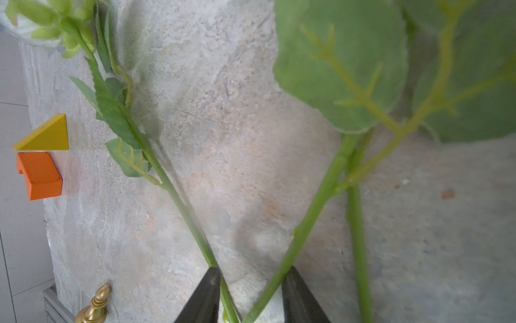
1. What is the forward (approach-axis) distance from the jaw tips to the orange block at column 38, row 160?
17.8 cm
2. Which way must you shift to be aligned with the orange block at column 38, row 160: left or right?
left
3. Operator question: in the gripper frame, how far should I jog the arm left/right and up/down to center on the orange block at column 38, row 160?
left: 31.9 cm, down: 2.3 cm
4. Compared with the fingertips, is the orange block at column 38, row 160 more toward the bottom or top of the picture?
top
